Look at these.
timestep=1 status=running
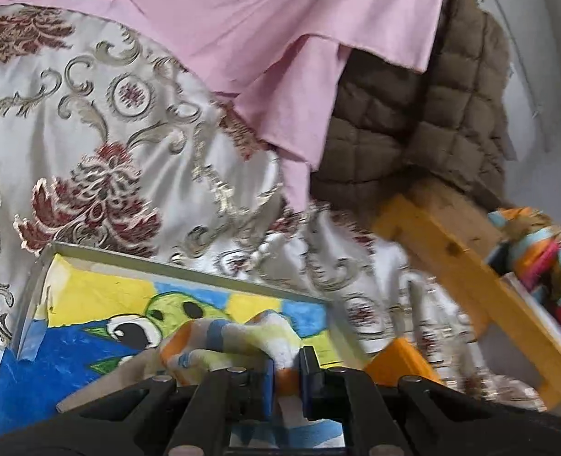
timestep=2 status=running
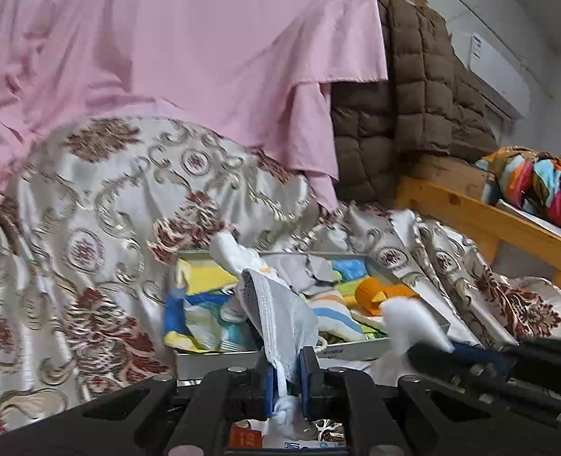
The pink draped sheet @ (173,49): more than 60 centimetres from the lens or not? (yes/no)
Yes

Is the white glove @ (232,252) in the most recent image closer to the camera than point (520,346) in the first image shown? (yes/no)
Yes

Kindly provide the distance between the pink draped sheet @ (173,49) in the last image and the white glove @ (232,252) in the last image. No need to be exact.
85 centimetres

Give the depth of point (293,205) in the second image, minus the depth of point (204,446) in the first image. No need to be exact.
65 centimetres

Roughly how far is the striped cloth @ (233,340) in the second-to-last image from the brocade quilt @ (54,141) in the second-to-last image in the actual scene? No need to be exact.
30 centimetres

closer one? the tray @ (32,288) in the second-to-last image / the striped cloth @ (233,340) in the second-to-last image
The striped cloth

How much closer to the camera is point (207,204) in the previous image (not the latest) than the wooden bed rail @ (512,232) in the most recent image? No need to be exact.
16 centimetres

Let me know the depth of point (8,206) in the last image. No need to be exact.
43 centimetres

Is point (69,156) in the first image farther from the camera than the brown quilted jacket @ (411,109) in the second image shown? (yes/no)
No

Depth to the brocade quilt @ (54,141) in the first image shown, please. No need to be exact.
29 centimetres

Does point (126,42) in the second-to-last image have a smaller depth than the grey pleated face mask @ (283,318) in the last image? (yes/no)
No

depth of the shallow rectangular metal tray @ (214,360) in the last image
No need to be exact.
31 centimetres

